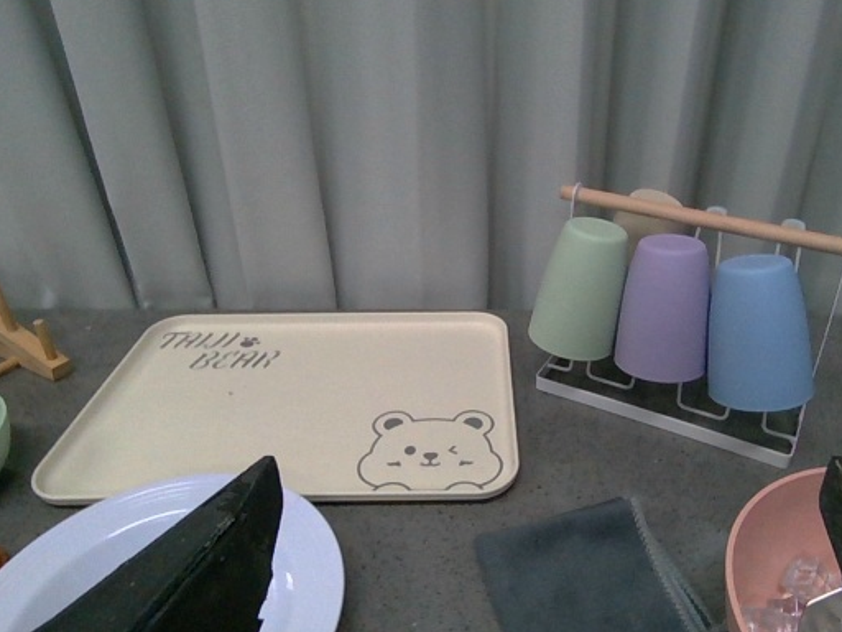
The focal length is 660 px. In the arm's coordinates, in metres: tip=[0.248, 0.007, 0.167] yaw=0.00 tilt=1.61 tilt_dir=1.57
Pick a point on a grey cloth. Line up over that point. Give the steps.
Grey cloth: pixel (591, 598)
Going straight down, the gripper lands: below the picture
Offset right in the picture ≈ 0.054 m
Offset up in the picture ≈ 0.210 m
Picture right, in the arm's axes = (cos(yaw), sin(yaw)) = (cos(0.00), sin(0.00)) = (1.000, 0.000)
Picture up, in the arm's axes = (-sin(yaw), cos(yaw)) = (0.000, 1.000)
Move = offset right * picture right + offset up * picture up = 0.054 * (1.000, 0.000) + 0.210 * (0.000, 1.000) = (0.054, 0.210) m
Goal = tip + move = (0.248, 0.007) + (0.054, 0.210) = (0.302, 0.217) m
Length of the move = sqrt(0.054^2 + 0.210^2) = 0.217 m
Lined up before moving (within 0.02 m)? 0.217 >= 0.02, so no
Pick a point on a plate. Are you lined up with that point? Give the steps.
Plate: pixel (311, 583)
Going straight down, the gripper lands: below the picture
Offset right in the picture ≈ -0.121 m
Offset up in the picture ≈ 0.204 m
Picture right, in the arm's axes = (cos(yaw), sin(yaw)) = (cos(0.00), sin(0.00)) = (1.000, 0.000)
Picture up, in the arm's axes = (-sin(yaw), cos(yaw)) = (0.000, 1.000)
Move = offset right * picture right + offset up * picture up = -0.121 * (1.000, 0.000) + 0.204 * (0.000, 1.000) = (-0.121, 0.204) m
Goal = tip + move = (0.248, 0.007) + (-0.121, 0.204) = (0.127, 0.211) m
Length of the move = sqrt((-0.121)^2 + 0.204^2) = 0.237 m
Lined up (within 0.02 m)? 0.237 >= 0.02, so no
